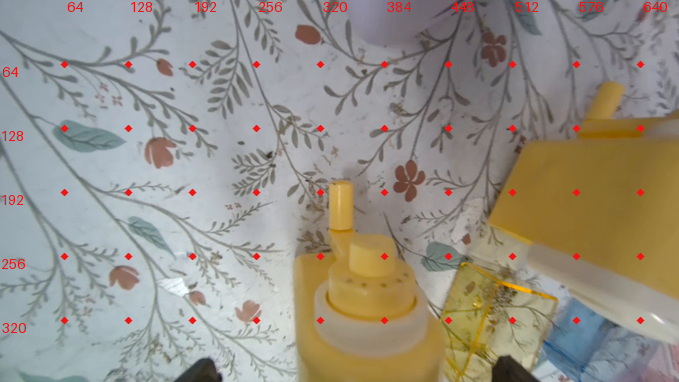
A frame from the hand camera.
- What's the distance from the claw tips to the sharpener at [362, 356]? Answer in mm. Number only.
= 25
